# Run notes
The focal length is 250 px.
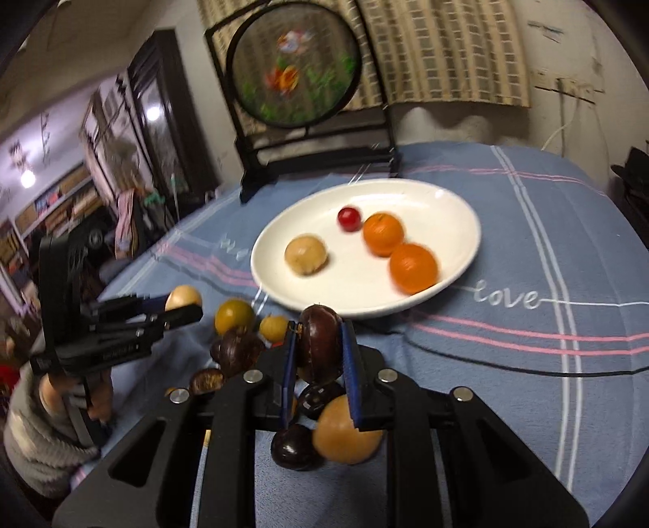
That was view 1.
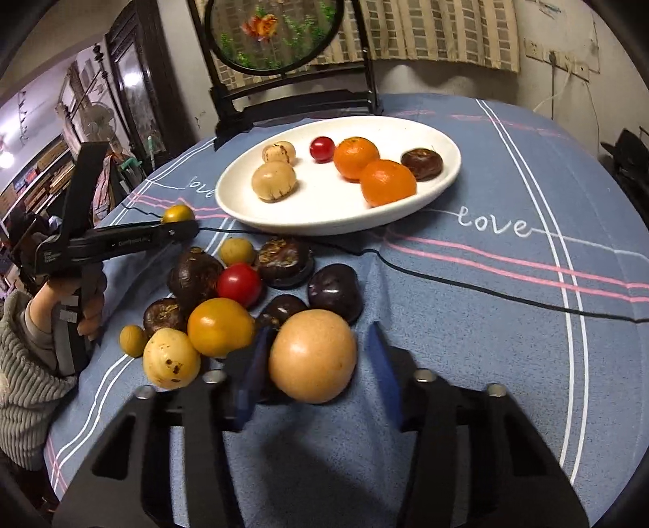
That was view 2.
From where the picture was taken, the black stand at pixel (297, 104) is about 43.0 cm away.
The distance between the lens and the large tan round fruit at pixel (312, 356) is 10.0 cm.
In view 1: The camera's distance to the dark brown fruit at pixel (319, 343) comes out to 11.0 cm.
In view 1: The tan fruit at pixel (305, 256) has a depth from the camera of 25.5 cm.
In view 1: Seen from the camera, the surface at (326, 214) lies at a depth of 36.1 cm.
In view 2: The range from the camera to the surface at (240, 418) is 6.4 cm.
